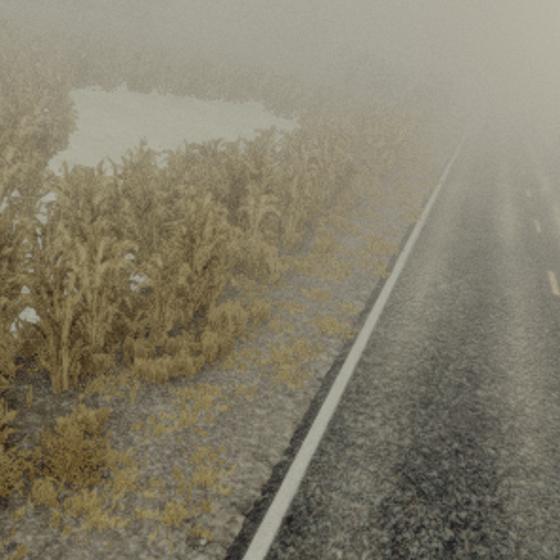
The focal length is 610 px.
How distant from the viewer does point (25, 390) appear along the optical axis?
7.66 metres

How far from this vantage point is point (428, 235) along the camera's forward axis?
51.9 feet

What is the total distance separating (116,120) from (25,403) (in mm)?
20497

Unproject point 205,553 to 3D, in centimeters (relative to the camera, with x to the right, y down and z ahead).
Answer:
(-61, 245, 576)

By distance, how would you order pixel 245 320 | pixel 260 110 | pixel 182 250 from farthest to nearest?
pixel 260 110 → pixel 245 320 → pixel 182 250

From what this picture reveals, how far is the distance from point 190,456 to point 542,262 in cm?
1171

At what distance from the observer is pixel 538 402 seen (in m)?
8.55

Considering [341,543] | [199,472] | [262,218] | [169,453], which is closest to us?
[341,543]

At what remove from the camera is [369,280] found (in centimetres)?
1250

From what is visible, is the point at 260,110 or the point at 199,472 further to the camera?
the point at 260,110

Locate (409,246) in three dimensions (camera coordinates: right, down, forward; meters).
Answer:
(3.28, -0.84, 14.68)

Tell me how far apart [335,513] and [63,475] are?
266 cm

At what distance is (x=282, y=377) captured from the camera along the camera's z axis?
8.44 m

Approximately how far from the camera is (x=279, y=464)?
691 cm

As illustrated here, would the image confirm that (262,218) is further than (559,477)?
Yes

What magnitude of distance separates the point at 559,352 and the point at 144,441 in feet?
23.5

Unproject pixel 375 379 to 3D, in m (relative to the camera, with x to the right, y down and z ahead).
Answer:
(1.42, 1.41, 8.62)

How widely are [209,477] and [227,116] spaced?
27.5 meters

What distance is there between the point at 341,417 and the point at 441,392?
67.6 inches

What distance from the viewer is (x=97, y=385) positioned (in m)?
7.73

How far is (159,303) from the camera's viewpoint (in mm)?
8620

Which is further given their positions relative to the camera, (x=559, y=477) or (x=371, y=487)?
(x=559, y=477)

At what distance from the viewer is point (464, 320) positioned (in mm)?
10904
